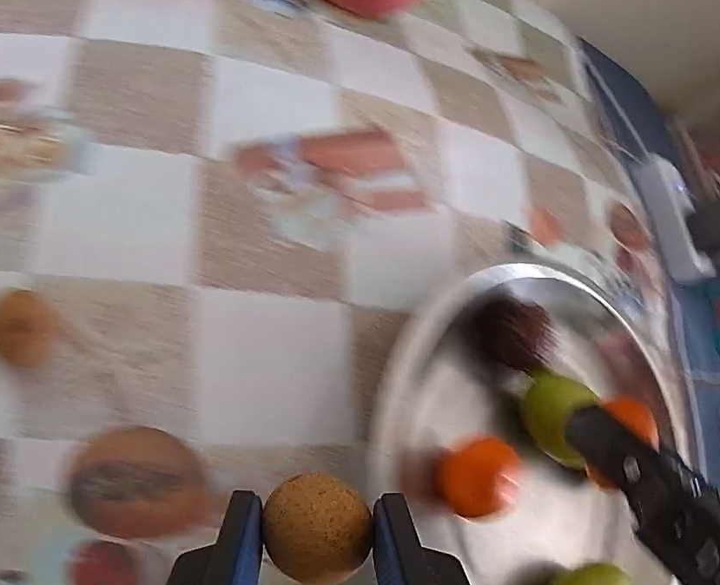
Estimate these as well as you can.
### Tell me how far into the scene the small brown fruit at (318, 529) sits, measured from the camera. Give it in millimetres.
103 millimeters

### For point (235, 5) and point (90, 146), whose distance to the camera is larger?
point (235, 5)

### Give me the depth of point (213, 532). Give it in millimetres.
172 millimeters

